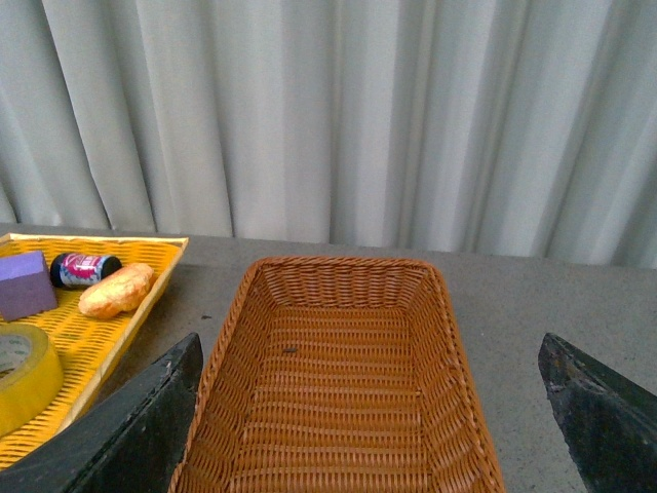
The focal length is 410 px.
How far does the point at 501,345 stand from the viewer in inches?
19.47

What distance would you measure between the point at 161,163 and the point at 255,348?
385 mm

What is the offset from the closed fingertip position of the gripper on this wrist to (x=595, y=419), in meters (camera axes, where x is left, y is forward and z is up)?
(-0.043, -0.023, -0.010)

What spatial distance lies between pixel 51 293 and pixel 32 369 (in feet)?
0.553

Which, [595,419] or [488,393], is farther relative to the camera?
[488,393]

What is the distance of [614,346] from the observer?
0.495m

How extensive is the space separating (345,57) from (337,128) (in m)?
0.102

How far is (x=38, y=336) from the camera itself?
428 millimetres

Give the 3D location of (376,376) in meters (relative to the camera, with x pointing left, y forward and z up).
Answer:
(-0.050, 0.432, -0.132)

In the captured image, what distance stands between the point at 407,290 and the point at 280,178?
0.275m

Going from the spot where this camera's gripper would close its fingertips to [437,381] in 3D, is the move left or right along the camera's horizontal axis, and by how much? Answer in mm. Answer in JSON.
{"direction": "right", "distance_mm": 98}

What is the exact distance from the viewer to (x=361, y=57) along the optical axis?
0.566 meters

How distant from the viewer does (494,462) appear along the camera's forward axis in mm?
292

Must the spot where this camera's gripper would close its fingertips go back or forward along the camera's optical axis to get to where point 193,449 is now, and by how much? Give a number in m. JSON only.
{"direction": "forward", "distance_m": 0.210}

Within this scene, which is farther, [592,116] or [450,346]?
[592,116]

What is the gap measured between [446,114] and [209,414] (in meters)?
0.510

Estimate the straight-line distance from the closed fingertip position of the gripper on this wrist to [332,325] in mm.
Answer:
406

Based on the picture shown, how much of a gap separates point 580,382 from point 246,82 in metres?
0.600

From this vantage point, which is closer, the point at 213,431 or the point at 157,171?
the point at 213,431

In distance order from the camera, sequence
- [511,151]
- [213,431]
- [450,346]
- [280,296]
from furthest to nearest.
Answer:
1. [511,151]
2. [280,296]
3. [450,346]
4. [213,431]

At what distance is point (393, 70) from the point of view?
558 millimetres

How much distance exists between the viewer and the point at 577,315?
1.797 ft

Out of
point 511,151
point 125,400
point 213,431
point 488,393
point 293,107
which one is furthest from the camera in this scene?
point 511,151

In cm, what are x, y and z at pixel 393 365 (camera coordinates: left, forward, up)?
(-7.0, 44.6, -12.4)

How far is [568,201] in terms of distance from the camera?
0.669 meters

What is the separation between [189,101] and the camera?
0.587 m

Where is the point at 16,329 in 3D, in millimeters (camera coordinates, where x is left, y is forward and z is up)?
(338, 439, -84)
